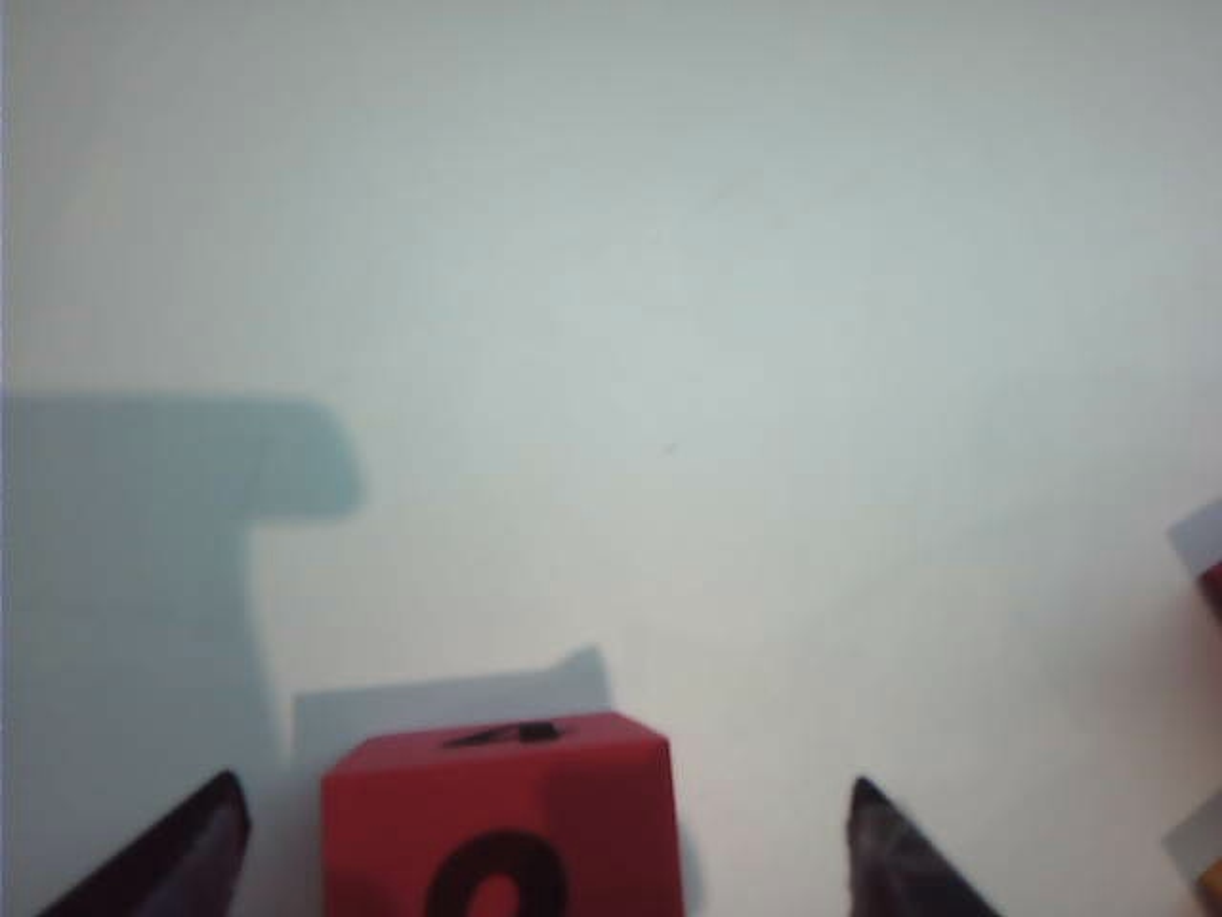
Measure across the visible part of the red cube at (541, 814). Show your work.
Physical size ~ 4.9 cm
Opposite edges: (323, 814), (673, 814)
Apparent size = 673 - 323 = 350 px
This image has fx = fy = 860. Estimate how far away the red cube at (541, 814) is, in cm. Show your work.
Depth = focal length * physical size / apparent size = 860 * 4.9 / 350 = 12.0 cm
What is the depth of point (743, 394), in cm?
19.9
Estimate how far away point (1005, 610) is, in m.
0.199
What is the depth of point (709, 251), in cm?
20.5
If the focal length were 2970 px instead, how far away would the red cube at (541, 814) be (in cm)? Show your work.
Depth = focal length * physical size / apparent size = 2970 * 4.9 / 350 = 41.6 cm
